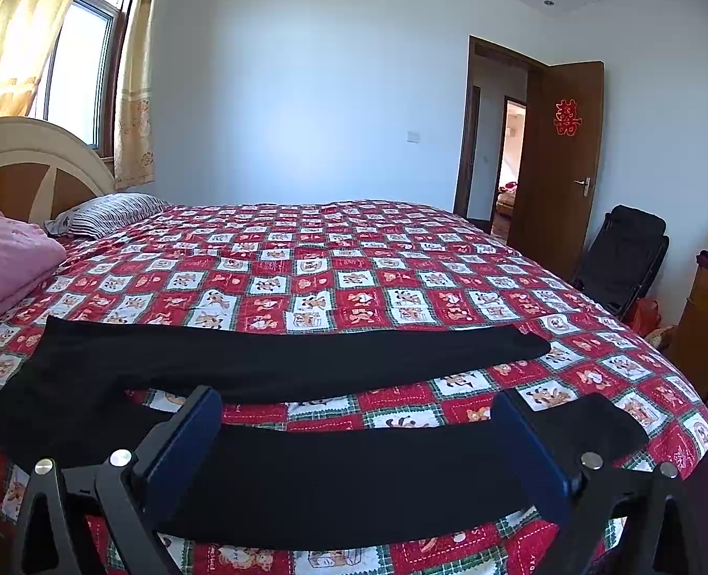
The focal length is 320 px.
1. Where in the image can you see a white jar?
White jar not found
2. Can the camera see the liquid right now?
No
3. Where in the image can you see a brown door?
(x=556, y=163)
